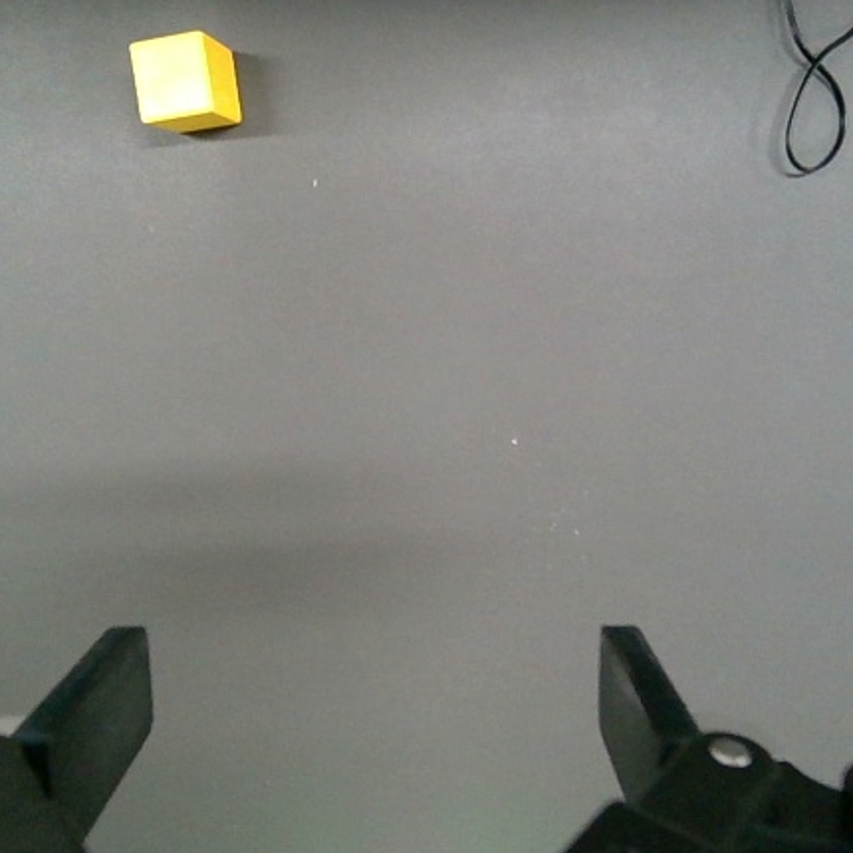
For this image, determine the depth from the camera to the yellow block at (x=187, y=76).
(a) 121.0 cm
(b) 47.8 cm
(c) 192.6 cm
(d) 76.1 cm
b
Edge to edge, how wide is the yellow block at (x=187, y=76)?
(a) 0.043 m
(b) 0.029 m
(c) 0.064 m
c
